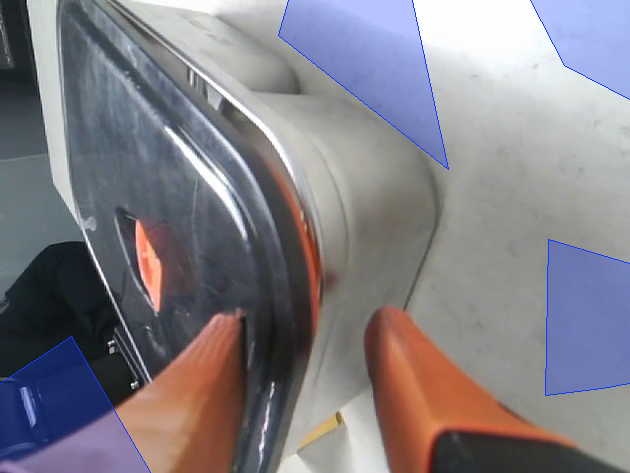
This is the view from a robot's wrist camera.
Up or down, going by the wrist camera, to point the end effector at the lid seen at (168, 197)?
up
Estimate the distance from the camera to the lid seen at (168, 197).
~0.144 m
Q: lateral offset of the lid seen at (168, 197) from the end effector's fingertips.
left by 0.042 m
